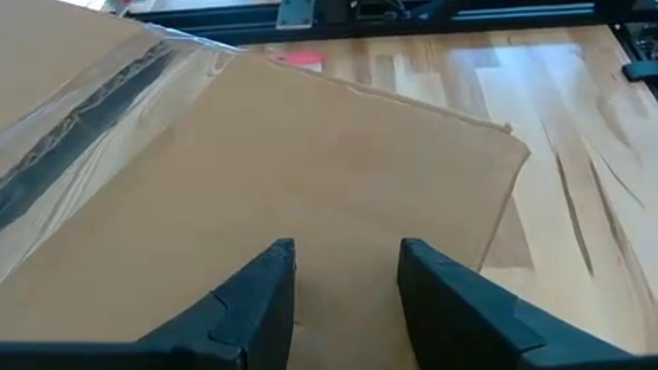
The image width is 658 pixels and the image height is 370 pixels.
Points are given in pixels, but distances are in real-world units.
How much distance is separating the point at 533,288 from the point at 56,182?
37.6 centimetres

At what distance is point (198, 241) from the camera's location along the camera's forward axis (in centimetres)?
13.2

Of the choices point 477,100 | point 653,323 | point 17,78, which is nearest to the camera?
point 17,78

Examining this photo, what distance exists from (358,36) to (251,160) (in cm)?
54.6

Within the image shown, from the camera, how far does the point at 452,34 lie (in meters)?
0.637

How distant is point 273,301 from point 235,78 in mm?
119

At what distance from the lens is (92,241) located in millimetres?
137

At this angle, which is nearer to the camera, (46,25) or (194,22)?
(46,25)

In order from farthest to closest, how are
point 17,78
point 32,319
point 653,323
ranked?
point 653,323 > point 17,78 > point 32,319

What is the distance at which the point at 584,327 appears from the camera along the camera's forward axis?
0.372m

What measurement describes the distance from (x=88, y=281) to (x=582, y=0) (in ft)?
2.399

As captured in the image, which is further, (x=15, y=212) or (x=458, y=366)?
(x=15, y=212)

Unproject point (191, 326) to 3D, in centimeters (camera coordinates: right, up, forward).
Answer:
(-2.0, -2.0, 6.3)

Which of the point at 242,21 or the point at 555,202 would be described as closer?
the point at 555,202

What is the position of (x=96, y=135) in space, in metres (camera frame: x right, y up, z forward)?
(-0.085, 0.018, 0.161)

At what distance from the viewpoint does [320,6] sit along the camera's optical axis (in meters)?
0.639

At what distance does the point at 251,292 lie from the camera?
7.4 centimetres

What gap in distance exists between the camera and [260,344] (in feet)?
0.215

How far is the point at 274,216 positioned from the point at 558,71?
55.2 centimetres

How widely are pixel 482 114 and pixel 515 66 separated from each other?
0.105 meters

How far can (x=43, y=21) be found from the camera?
201 mm

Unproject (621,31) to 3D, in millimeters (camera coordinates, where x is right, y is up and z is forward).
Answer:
(392, 207, 617)

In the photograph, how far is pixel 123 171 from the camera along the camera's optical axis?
151mm
